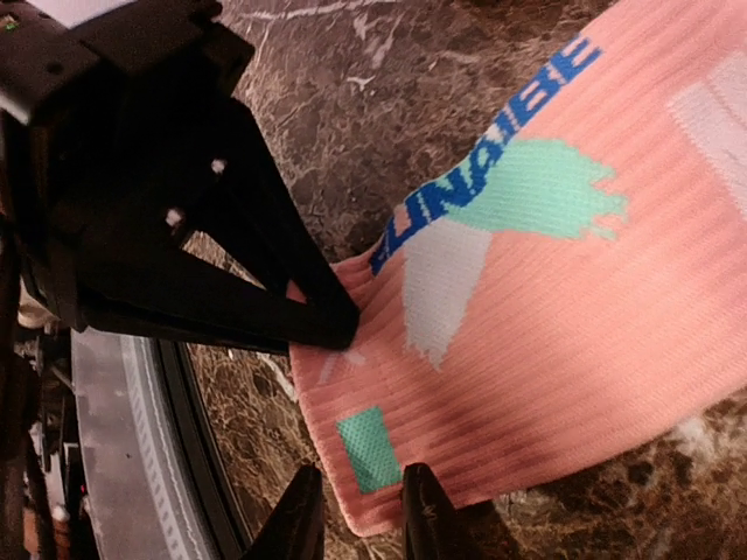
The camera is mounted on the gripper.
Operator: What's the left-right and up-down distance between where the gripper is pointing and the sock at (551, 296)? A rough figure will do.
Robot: 4 cm to the right, 5 cm up
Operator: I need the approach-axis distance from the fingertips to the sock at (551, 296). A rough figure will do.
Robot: 1 cm
